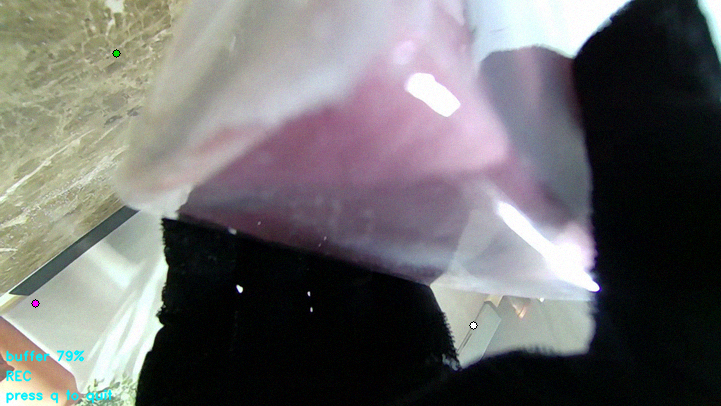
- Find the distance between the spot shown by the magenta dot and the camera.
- ~412 mm
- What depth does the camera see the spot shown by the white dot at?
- ~664 mm
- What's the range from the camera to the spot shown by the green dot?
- ~169 mm
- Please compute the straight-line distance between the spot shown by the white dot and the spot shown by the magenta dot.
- ~751 mm
